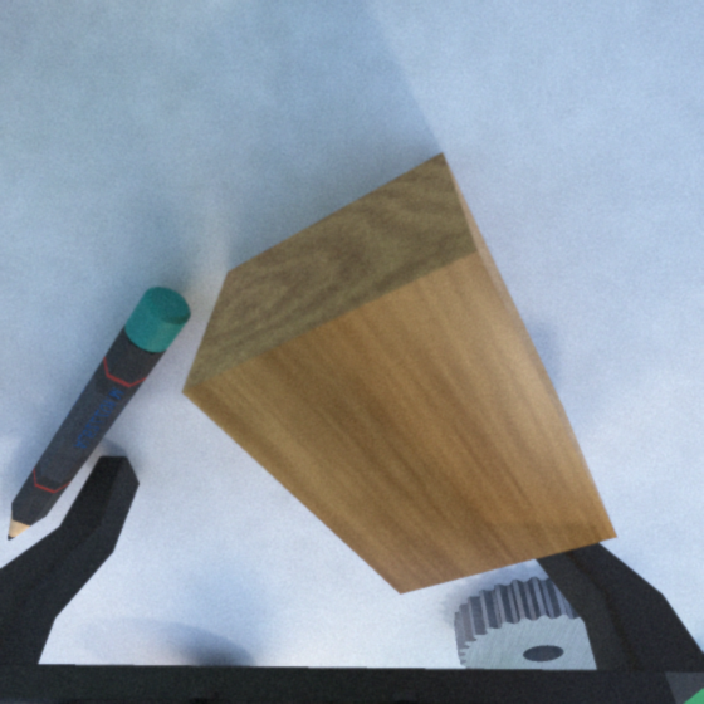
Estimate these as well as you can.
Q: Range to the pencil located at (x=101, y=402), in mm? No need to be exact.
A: 113 mm.
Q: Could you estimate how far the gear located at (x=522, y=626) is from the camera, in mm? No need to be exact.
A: 169 mm.
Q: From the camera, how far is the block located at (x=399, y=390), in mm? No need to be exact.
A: 75 mm.
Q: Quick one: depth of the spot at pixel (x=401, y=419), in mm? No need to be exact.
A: 79 mm.
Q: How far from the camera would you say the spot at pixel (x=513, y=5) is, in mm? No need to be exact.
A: 74 mm.
